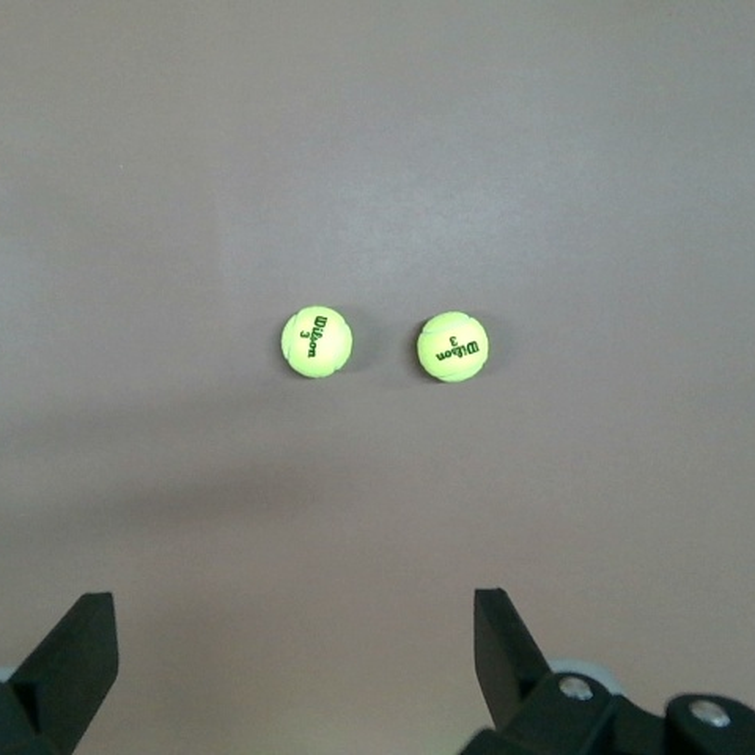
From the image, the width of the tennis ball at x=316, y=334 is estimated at 6.6 centimeters.
